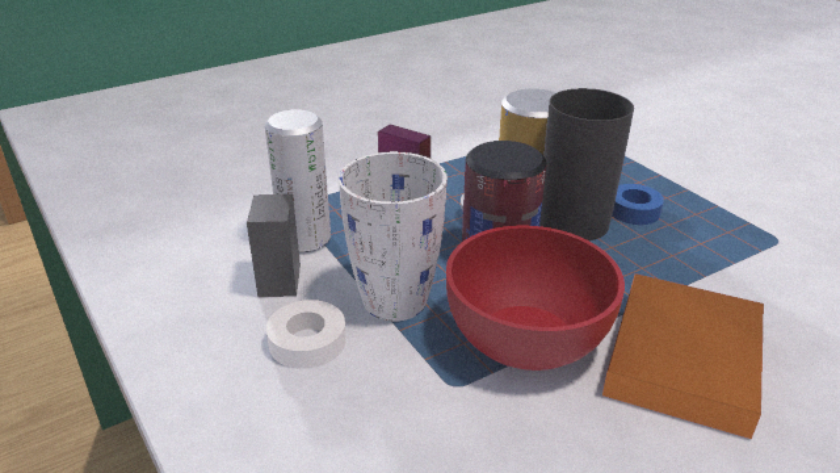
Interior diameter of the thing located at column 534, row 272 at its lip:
133 mm
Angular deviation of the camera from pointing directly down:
57 deg
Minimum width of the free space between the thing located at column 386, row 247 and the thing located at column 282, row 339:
25 mm
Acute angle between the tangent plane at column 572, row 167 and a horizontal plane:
89 deg
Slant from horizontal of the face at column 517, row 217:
90 deg
